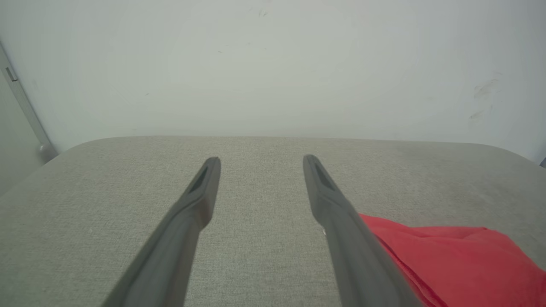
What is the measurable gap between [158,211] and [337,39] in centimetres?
56.4

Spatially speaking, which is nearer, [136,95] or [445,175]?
[445,175]

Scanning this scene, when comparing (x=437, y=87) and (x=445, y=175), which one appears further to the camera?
(x=437, y=87)

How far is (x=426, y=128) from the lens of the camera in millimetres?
716

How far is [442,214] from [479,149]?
366 mm

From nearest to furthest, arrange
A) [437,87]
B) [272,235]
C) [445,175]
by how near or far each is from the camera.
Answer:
[272,235] → [445,175] → [437,87]

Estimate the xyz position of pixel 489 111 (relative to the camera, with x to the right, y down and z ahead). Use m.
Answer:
(0.762, -0.124, 0.703)

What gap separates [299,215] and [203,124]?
0.470 meters

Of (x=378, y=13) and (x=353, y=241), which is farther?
(x=378, y=13)

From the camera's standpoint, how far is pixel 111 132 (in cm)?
64.8

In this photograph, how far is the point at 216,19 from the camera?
1.682 feet

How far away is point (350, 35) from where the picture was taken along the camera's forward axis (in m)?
0.550

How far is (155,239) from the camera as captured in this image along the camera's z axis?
0.063 metres

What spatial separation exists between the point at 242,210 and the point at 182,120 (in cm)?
45.5

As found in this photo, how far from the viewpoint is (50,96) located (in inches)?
22.84

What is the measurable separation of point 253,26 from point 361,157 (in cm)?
40.9

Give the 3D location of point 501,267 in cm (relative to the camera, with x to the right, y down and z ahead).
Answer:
(22.5, 11.9, 19.0)

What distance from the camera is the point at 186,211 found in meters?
0.073

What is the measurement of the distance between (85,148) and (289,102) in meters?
0.505

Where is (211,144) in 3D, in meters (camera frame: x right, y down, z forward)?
(-0.129, -0.004, 0.448)

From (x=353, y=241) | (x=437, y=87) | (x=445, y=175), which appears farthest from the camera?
(x=437, y=87)

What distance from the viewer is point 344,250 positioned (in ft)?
0.206

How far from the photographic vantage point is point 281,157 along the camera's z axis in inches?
15.84
